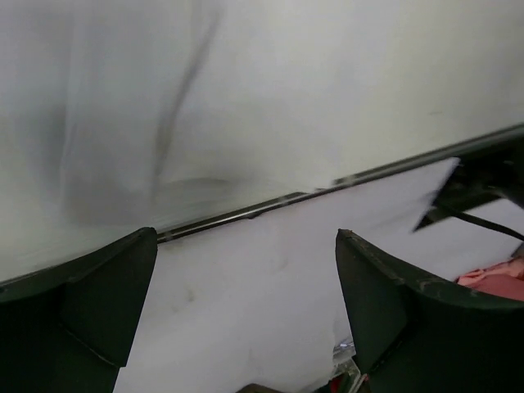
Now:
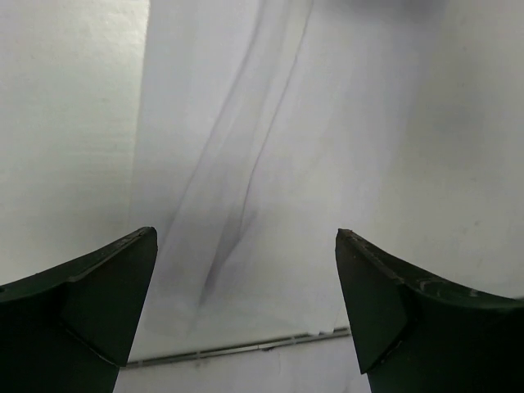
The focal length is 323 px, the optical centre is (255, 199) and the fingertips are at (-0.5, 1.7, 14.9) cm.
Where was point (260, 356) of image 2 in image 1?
[245, 225]
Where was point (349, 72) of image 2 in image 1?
out of view
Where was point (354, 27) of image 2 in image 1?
out of view
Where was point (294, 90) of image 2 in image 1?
out of view
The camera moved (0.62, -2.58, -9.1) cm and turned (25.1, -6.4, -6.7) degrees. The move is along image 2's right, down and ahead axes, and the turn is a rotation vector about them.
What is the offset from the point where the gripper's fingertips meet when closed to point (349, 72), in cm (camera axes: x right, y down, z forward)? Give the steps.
Match in image 1: out of view, so can't triangulate
Depth by eye ≈ 26.0 cm
Right of the camera = (x - centre x) · depth / focal length = (349 - 255) · 26.0 / 323 = 7.6 cm
Down from the camera = (y - centre y) · depth / focal length = (72 - 199) · 26.0 / 323 = -10.2 cm
Offset = (right, down, depth) - fingertips = (7.6, -10.2, 26.0) - (-0.5, 1.7, 14.9) = (8.1, -11.9, 11.1) cm
If I closed now, would that point be between the fingertips? no
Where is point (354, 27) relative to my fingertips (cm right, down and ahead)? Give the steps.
Match in image 1: out of view, so can't triangulate
Depth by eye ≈ 25.1 cm
Right of the camera ≈ 7.8 cm
Down from the camera ≈ -13.6 cm
Offset = (right, down, depth) - fingertips = (7.8, -13.6, 25.1) - (-0.5, 1.7, 14.9) = (8.3, -15.3, 10.2) cm
If I closed now, would that point be between the fingertips? no
